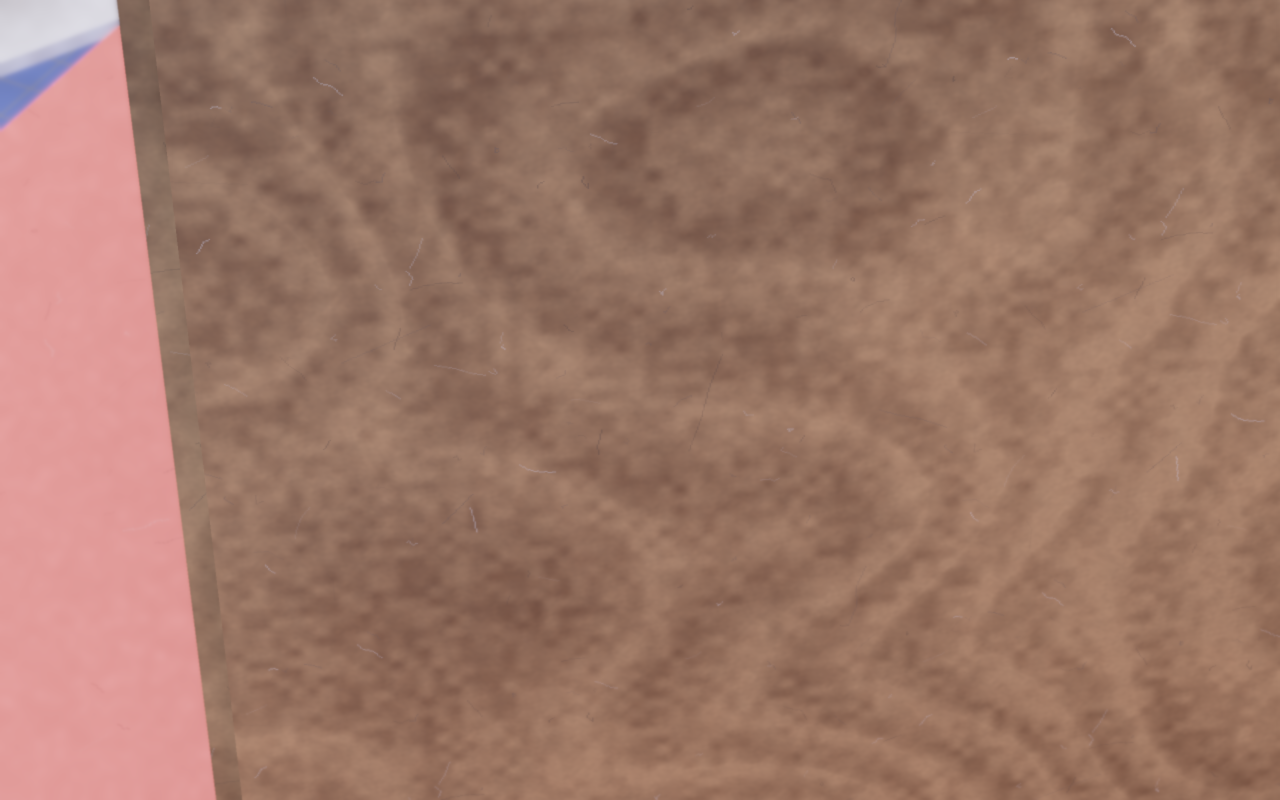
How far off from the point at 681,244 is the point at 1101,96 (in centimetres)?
4.5

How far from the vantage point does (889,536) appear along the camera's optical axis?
0.364 m

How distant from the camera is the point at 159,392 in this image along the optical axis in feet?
1.842

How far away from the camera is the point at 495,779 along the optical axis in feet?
1.260

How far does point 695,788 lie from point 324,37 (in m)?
0.119

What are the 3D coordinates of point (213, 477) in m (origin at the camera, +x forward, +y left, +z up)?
(0.347, 0.046, -0.008)

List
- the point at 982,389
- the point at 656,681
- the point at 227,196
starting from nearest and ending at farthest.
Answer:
the point at 227,196
the point at 982,389
the point at 656,681

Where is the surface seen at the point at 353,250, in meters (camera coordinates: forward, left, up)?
(0.329, 0.029, 0.015)

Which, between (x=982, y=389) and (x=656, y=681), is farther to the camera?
(x=656, y=681)

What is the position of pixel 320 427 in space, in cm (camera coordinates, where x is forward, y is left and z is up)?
(34.4, 3.4, -0.3)

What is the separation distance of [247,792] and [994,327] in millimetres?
106

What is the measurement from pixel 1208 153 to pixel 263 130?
97 mm

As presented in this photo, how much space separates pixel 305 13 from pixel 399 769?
10.8 centimetres

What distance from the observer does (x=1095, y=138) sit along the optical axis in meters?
0.330

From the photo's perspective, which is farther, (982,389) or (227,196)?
(982,389)

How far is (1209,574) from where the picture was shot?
1.227ft

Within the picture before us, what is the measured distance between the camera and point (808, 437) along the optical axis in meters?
0.353

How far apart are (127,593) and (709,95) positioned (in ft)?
0.759

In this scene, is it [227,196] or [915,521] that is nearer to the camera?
[227,196]

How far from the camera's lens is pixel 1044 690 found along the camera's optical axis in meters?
0.384

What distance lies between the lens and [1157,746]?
1.290ft

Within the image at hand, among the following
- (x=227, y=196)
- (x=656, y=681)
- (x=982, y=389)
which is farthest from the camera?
(x=656, y=681)

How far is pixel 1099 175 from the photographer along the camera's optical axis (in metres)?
0.333
